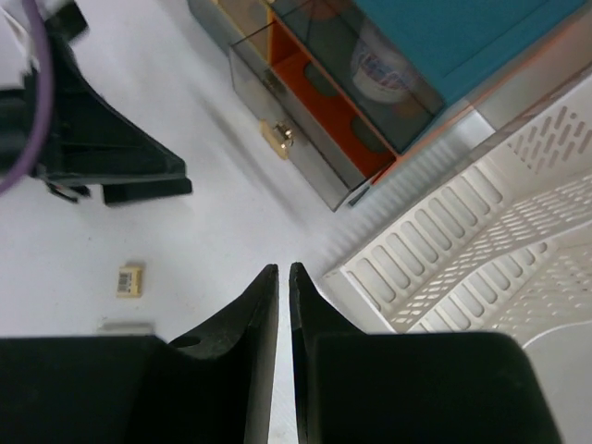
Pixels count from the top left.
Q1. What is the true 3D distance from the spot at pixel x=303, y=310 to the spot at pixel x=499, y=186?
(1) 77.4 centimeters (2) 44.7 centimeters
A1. 2

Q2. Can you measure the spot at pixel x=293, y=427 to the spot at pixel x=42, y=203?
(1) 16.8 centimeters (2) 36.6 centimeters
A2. 2

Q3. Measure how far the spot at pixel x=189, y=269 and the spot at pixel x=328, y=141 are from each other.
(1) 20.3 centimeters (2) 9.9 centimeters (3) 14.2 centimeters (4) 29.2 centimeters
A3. 1

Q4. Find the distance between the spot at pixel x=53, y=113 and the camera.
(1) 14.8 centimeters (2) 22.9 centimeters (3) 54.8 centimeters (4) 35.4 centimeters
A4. 2

